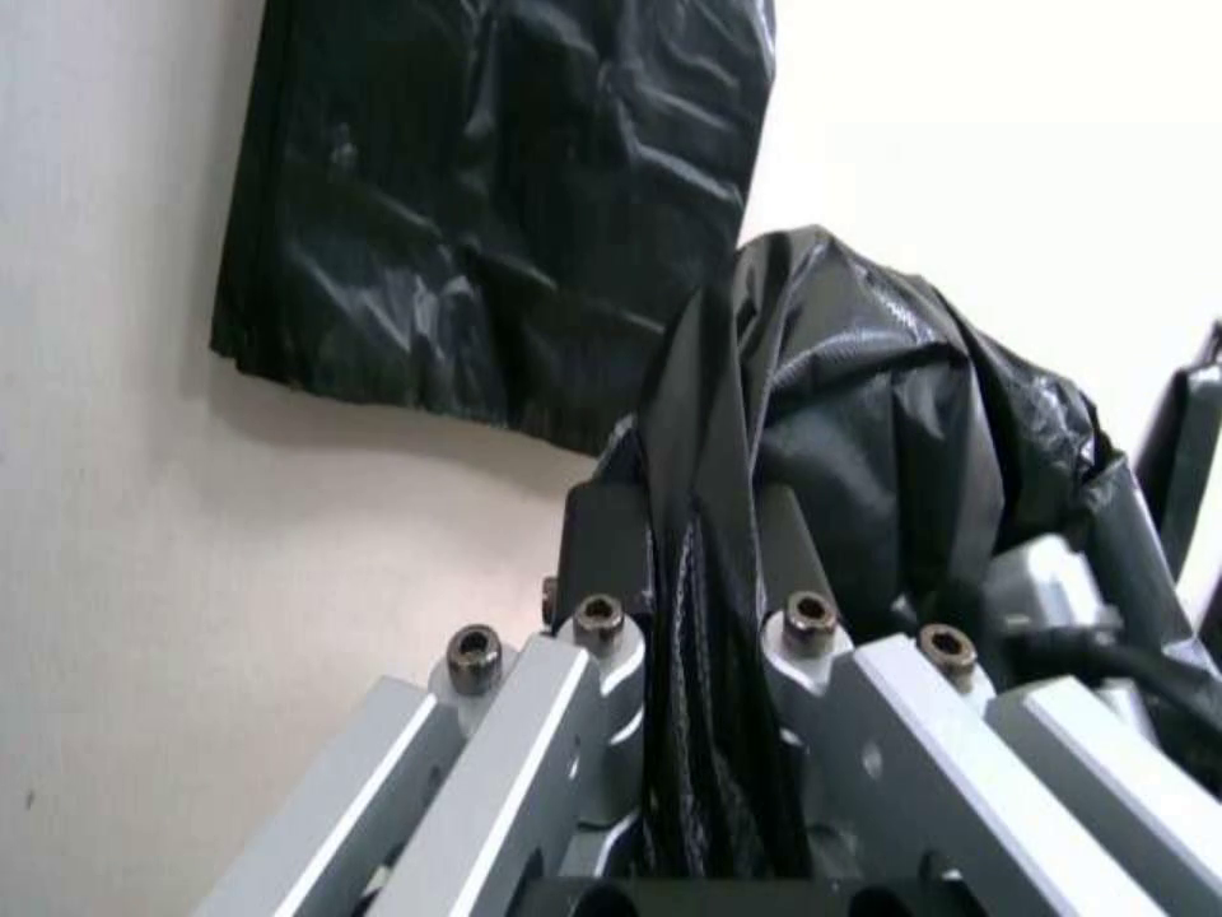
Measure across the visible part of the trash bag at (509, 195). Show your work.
Real span ≈ 30.6 cm
Opposite edges: (242, 148), (736, 236)
Span in pixels = sqrt((736 - 242)^2 + (236 - 148)^2) = 502 px
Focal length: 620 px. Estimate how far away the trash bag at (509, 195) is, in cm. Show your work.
Depth = focal length * real span / span in pixels = 620 * 30.6 / 502 = 37.8 cm
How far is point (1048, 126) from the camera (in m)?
0.720
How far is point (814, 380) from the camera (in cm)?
15.2
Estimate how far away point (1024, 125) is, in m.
0.695
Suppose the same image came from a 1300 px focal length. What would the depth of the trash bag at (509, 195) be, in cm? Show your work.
Depth = focal length * real span / span in pixels = 1300 * 30.6 / 502 = 79.2 cm
